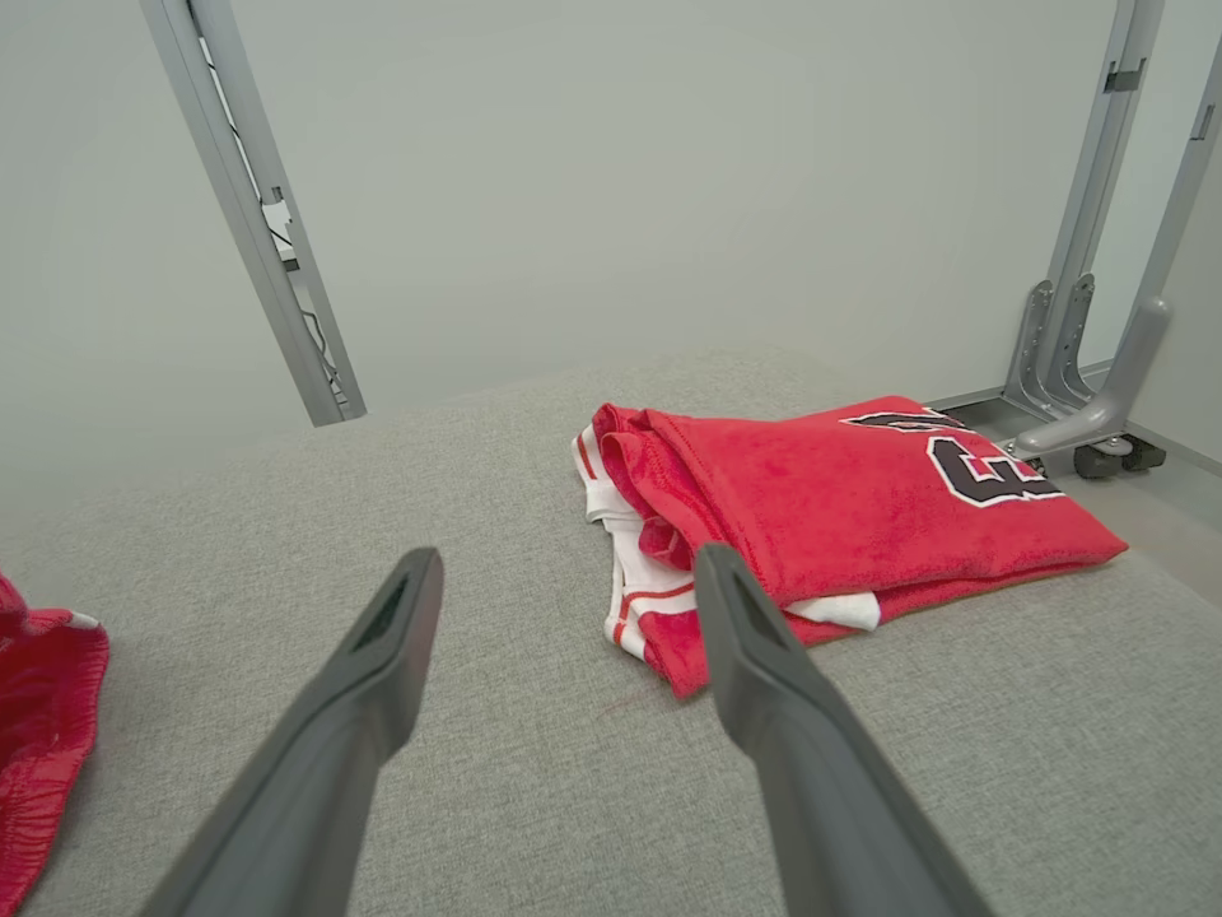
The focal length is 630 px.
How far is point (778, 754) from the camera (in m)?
0.075
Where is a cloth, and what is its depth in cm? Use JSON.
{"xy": [863, 498], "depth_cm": 26.1}
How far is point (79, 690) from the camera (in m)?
0.236
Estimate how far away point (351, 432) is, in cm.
45.7
